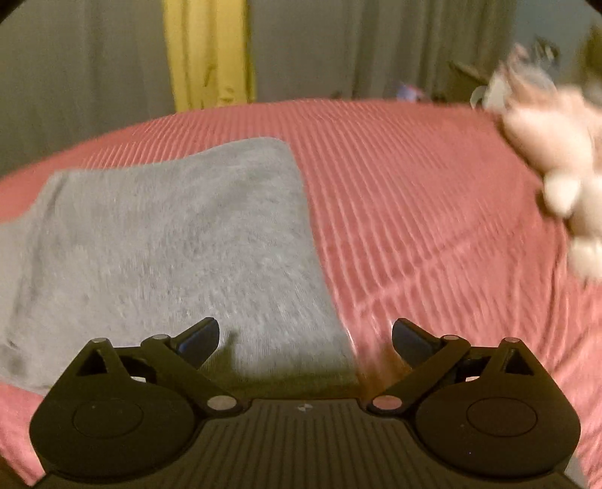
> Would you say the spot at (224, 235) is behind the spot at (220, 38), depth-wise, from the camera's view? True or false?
False
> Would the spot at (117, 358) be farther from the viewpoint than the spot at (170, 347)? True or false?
False
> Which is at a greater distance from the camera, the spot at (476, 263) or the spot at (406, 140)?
The spot at (406, 140)
